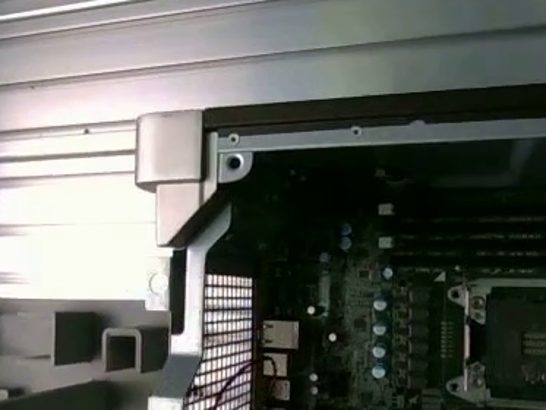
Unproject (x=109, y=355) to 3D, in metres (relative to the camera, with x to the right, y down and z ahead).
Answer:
(-0.101, 0.092, 0.352)

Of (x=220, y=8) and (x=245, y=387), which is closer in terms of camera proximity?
(x=245, y=387)

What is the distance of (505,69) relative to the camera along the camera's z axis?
1.113 feet

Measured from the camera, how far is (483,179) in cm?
29.6

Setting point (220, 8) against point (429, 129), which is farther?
point (220, 8)

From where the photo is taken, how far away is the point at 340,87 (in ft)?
1.220

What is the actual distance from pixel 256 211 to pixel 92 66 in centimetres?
24.0

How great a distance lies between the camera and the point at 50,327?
0.405 m

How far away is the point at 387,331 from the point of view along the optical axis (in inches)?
12.44

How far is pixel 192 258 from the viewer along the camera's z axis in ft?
0.765

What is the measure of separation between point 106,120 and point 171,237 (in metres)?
0.226

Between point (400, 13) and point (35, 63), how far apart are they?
0.892 ft

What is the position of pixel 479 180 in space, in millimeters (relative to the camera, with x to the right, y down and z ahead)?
(107, -12, 300)

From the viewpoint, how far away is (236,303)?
288 mm

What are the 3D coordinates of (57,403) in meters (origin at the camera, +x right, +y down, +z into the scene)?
(-0.129, 0.118, 0.339)

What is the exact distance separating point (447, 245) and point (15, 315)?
12.03 inches

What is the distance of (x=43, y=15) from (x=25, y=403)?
0.296m

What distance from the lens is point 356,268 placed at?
0.329m

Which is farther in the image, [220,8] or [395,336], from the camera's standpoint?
[220,8]

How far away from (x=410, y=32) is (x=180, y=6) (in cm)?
16.2

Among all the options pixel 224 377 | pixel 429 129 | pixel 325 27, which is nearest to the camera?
pixel 429 129

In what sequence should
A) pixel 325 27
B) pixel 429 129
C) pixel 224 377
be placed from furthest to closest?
pixel 325 27
pixel 224 377
pixel 429 129

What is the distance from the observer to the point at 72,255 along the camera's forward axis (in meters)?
0.417
